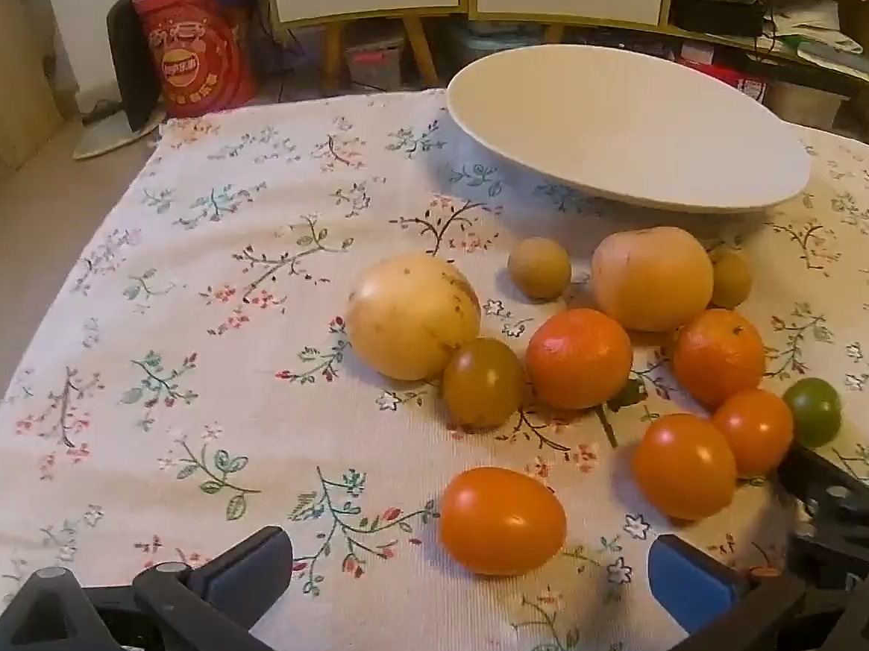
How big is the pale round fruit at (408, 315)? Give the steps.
Actual size ≈ 4.8 cm
Endpoints: (363, 360), (456, 268)
Size in pixels = √((456 - 363)² + (360 - 268)²) = 131 px
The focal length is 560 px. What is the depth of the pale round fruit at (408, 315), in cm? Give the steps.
Depth = focal length × actual size / size in pixels = 560 × 4.8 / 131 = 20.5 cm
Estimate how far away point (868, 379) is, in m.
0.206
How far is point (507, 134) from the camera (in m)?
0.280
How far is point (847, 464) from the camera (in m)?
0.185
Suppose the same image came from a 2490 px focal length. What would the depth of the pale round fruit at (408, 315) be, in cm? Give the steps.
Depth = focal length × actual size / size in pixels = 2490 × 4.8 / 131 = 91.2 cm
